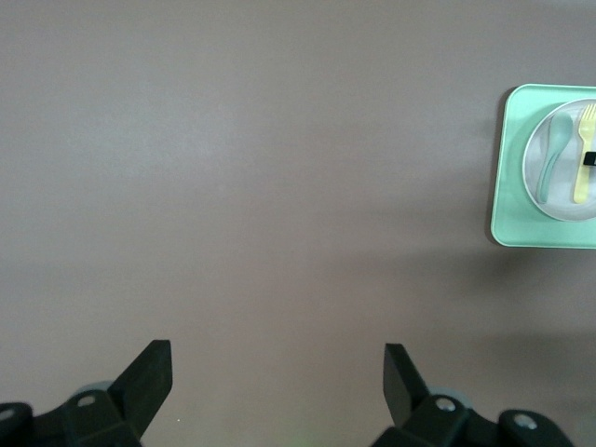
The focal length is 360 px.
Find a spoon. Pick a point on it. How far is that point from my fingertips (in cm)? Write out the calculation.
Where the fingertips would meet: at (278, 364), depth: about 16.4 cm
Spoon: at (562, 123), depth: about 57.9 cm
Ahead = object depth - fingertip depth = 57.9 - 16.4 = 41.5 cm
Right of the fingertips: about 43.3 cm
Down from the fingertips: about -23.1 cm
Total distance = sqrt(ahead^2 + right^2 + down^2) = sqrt(41.5^2 + 43.3^2 + (-23.1)^2) = 64.3 cm
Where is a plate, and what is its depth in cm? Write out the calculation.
Position in the image: (560, 207)
Opposite edges: (559, 106), (559, 219)
Span in pixels = 219 - 106 = 113 px
Physical span: about 18.4 cm
Distance = focal length * physical span / span in pixels = 360 * 18.4 / 113 = 58.6 cm
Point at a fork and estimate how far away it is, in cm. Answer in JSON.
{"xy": [582, 128], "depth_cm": 58.4}
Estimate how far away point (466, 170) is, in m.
0.60
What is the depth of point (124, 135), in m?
0.58
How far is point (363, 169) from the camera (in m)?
0.60
